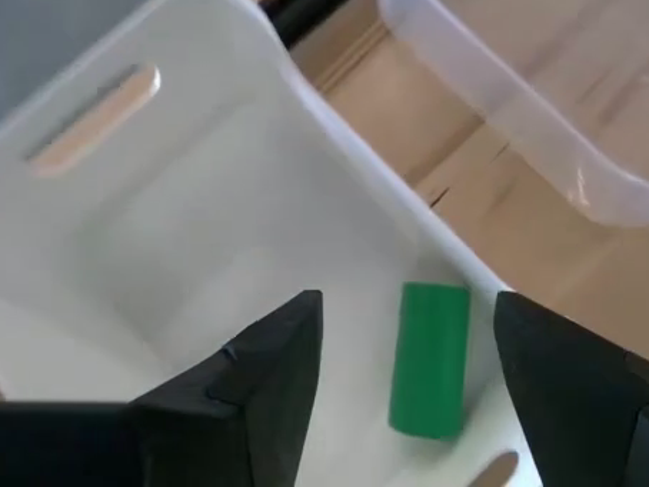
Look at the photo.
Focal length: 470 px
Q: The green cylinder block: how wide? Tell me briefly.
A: About 30 millimetres across.
